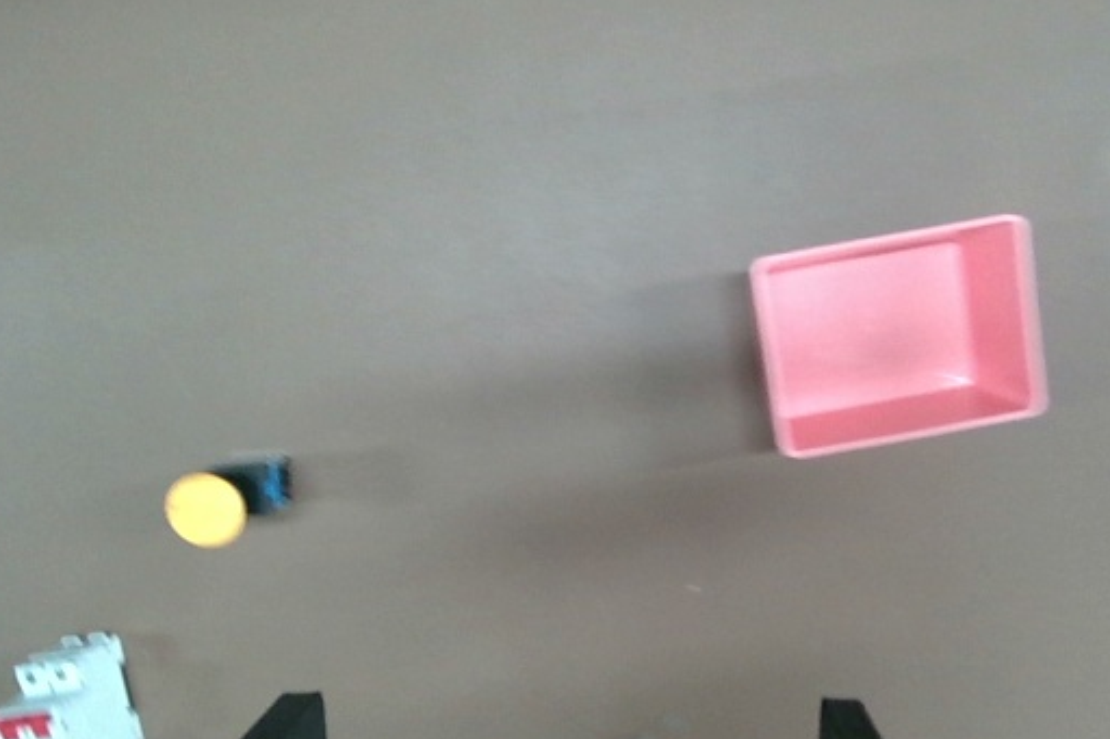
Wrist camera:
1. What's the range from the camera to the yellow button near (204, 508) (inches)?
About 17 in.
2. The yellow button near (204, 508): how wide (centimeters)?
About 4 cm.
